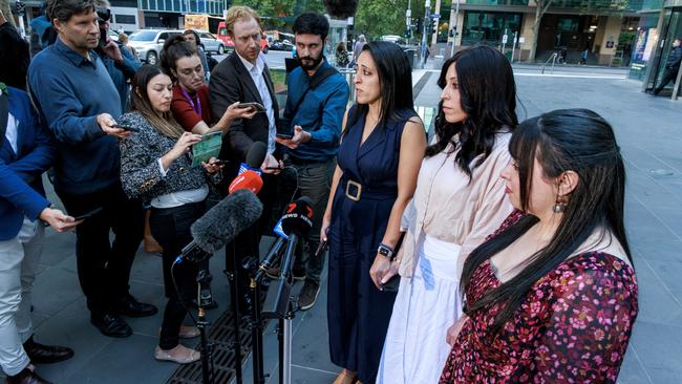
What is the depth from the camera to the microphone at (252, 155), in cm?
201.6
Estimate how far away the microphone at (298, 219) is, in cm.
164.3
